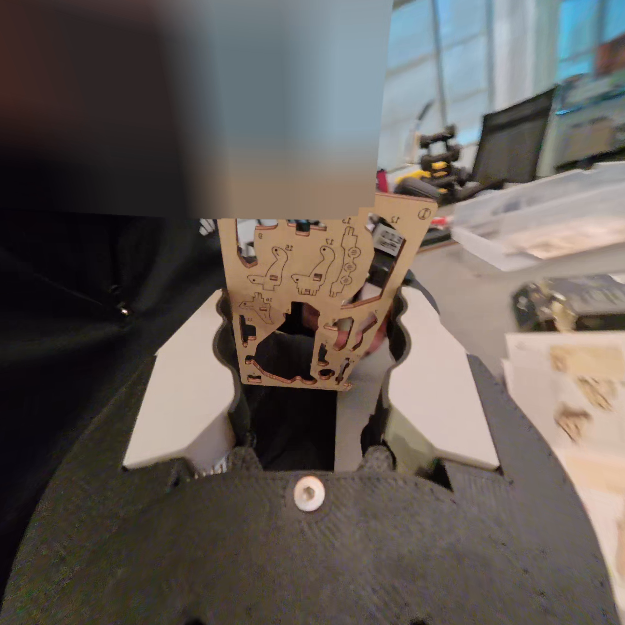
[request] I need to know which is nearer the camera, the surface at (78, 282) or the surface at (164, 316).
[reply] The surface at (78, 282).
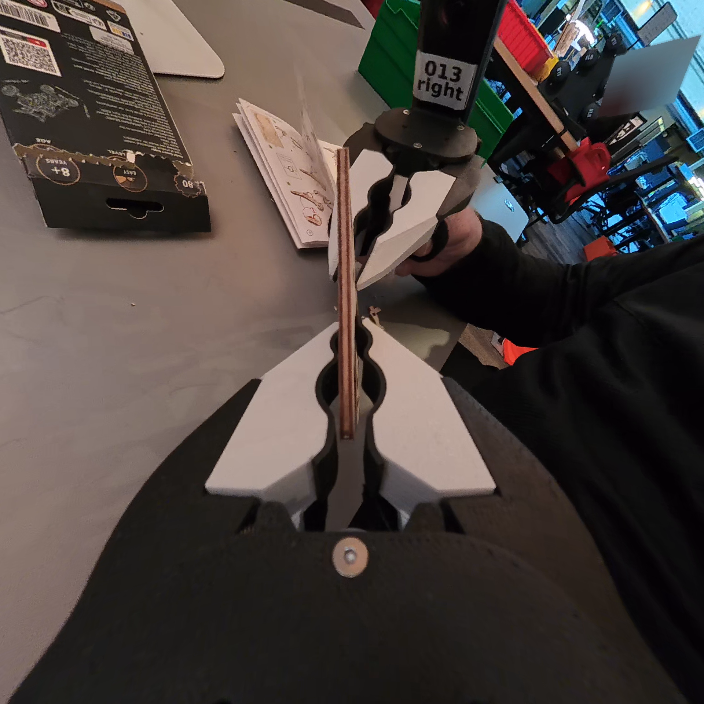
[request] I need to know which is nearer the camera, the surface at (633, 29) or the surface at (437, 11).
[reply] The surface at (437, 11).
